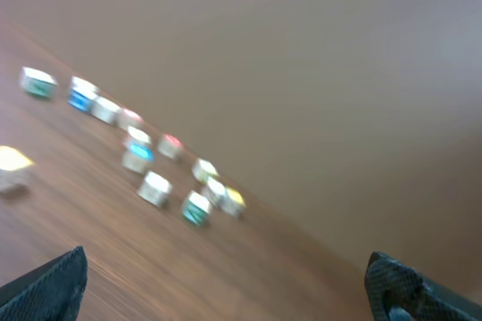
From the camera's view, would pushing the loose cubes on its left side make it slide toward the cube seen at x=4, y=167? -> no
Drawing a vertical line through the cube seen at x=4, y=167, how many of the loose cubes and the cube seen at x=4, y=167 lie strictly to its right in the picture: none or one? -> one
